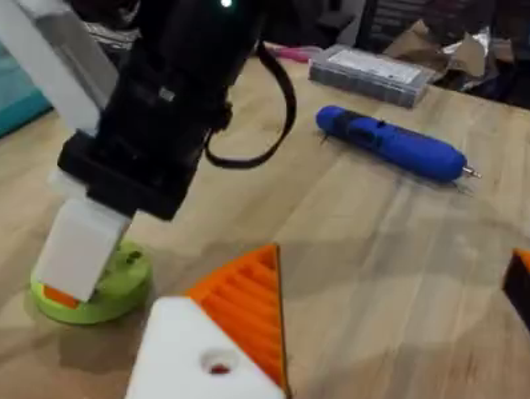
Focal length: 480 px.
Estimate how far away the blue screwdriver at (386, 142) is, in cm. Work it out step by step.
Physical size ≈ 22.4 cm
Opposite edges: (317, 118), (480, 176)
Size in the image = sqrt((480 - 317)^2 + (176 - 118)^2) = 173 px
Distance = focal length * physical size / size in the image = 480 * 22.4 / 173 = 62.2 cm
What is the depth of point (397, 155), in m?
0.605
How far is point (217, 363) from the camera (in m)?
0.148
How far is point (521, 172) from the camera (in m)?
0.651
